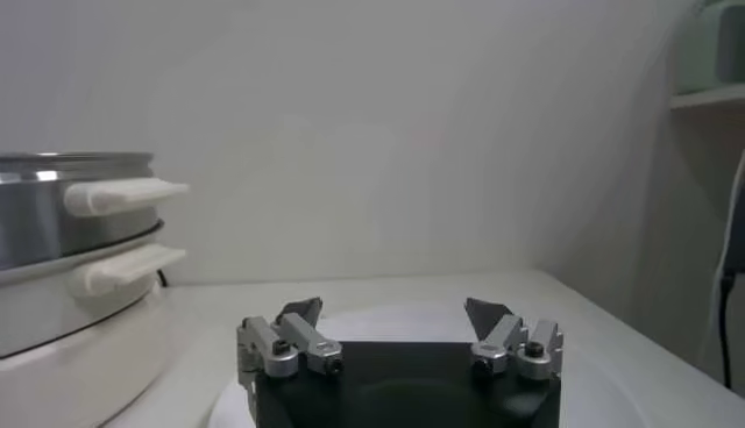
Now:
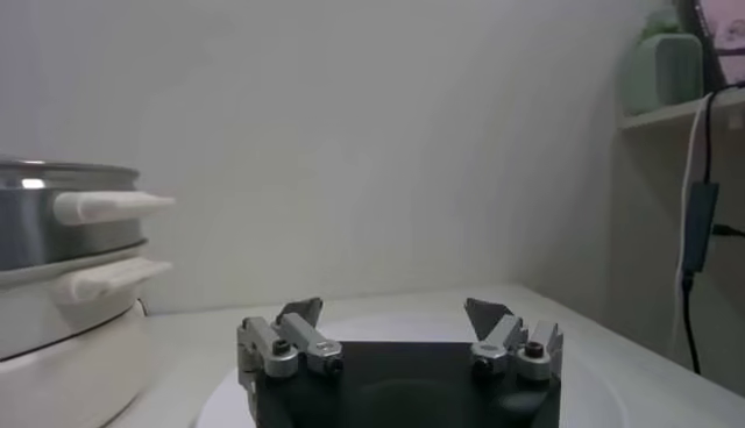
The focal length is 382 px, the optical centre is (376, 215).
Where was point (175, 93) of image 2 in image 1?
[193, 64]
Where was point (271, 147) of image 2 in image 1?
[291, 122]
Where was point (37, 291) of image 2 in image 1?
[53, 283]
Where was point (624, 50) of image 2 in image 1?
[682, 19]
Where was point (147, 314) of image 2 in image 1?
[168, 286]
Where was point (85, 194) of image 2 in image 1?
[96, 186]
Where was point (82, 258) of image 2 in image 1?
[96, 250]
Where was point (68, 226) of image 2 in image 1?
[80, 218]
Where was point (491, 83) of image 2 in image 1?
[527, 56]
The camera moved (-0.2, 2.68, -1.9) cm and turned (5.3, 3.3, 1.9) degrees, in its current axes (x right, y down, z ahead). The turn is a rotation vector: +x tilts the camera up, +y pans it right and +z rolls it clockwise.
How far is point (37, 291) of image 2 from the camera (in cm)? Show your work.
In image 1: (53, 283)
Lens distortion: small
With the camera's turn undone = (53, 283) rotated by (-5.3, -3.3, -1.9) degrees = (8, 337)
Disparity in y = 337 - 291 = 46 px
Pixels from centre = 337 - 215 = 122 px
Depth = (focal length * move down - pixels from centre * move ahead) / disparity = (382 * 2.68 - 122 * (-1.9)) / 46 = (1023.76 - (-231.8)) / 46 = 1255.56 / 46 = 27.3 cm
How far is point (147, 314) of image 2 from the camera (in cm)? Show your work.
In image 1: (168, 286)
Lens distortion: small
With the camera's turn undone = (168, 286) rotated by (-5.3, -3.3, -1.9) degrees = (136, 334)
Disparity in y = 334 - 314 = 20 px
Pixels from centre = 334 - 215 = 119 px
Depth = (focal length * move down - pixels from centre * move ahead) / disparity = (382 * 2.68 - 119 * (-1.9)) / 20 = (1023.76 - (-226.1)) / 20 = 1249.86 / 20 = 62.5 cm
